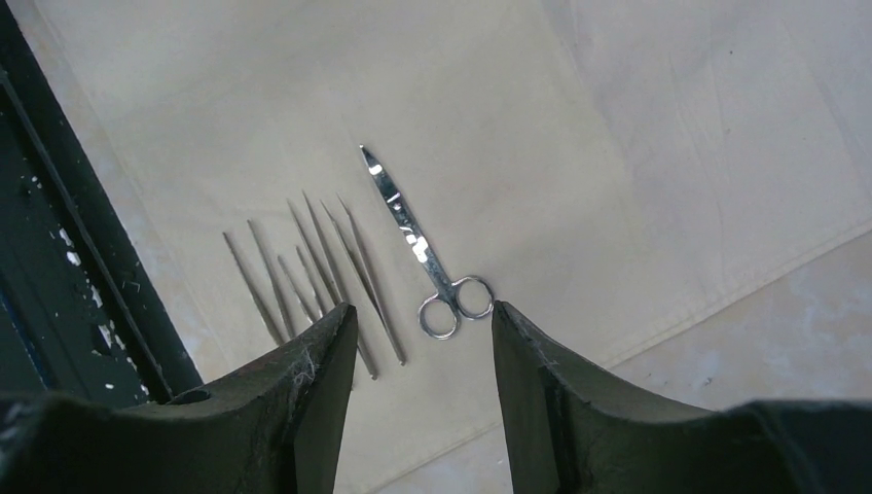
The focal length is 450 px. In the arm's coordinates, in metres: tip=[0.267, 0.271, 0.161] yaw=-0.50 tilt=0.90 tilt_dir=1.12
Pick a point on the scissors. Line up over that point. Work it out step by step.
Scissors: pixel (446, 293)
Going straight down, the gripper lands at: (442, 287)
Gap right in the picture ≈ 0.003 m
Gap up in the picture ≈ -0.004 m
Picture right, in the arm's axes = (cos(yaw), sin(yaw)) = (cos(-0.50), sin(-0.50)) = (0.878, -0.479)
Picture up, in the arm's axes = (-sin(yaw), cos(yaw)) = (0.479, 0.878)
Move = gap right · picture right + gap up · picture up = 0.003 · (0.878, -0.479) + (-0.004) · (0.479, 0.878) = (0.001, -0.005) m
Goal = tip + move = (0.267, 0.271) + (0.001, -0.005) = (0.268, 0.266) m
Distance to move = √(0.001² + (-0.005)²) = 0.005 m
Lined up before the move (within 0.02 m)? 0.005 < 0.02, so yes
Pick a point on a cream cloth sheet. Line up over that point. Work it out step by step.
Cream cloth sheet: pixel (619, 143)
Going straight down, the gripper lands at: (442, 287)
Gap right in the picture ≈ 0.113 m
Gap up in the picture ≈ 0.092 m
Picture right, in the arm's axes = (cos(yaw), sin(yaw)) = (cos(-0.50), sin(-0.50)) = (0.878, -0.479)
Picture up, in the arm's axes = (-sin(yaw), cos(yaw)) = (0.479, 0.878)
Move = gap right · picture right + gap up · picture up = 0.113 · (0.878, -0.479) + 0.092 · (0.479, 0.878) = (0.143, 0.027) m
Goal = tip + move = (0.267, 0.271) + (0.143, 0.027) = (0.410, 0.298) m
Distance to move = √(0.143² + 0.027²) = 0.146 m
Lined up before the move (within 0.02 m)? 0.146 ≥ 0.02, so no
